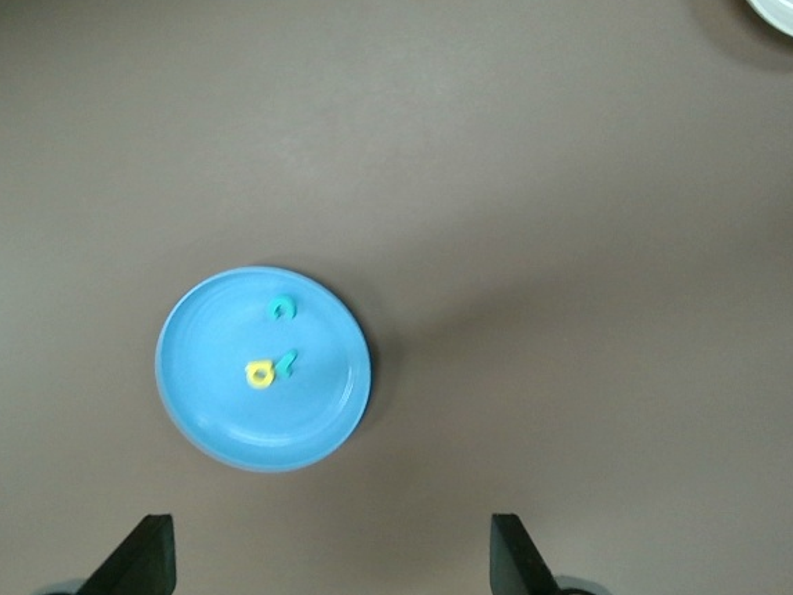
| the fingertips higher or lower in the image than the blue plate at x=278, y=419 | lower |
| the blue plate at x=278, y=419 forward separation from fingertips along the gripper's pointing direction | 35.2 cm |
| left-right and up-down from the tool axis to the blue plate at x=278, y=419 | 7.7 cm to the left, then 6.3 cm down |
